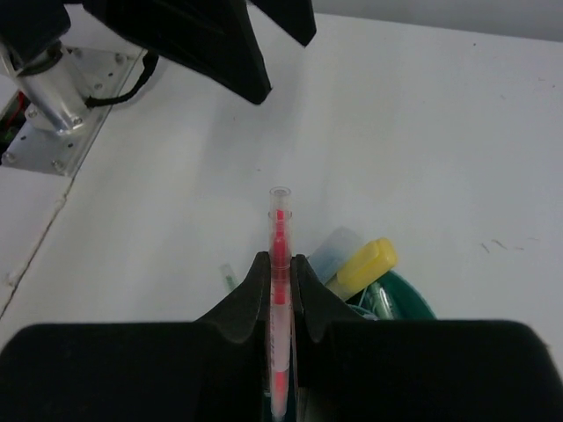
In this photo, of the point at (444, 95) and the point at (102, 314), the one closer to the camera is the point at (102, 314).
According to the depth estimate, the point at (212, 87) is 46.5cm from the camera.
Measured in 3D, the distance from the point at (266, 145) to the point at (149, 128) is 14.9cm.
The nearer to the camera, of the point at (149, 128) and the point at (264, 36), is the point at (149, 128).
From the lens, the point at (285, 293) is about 13.5cm away.
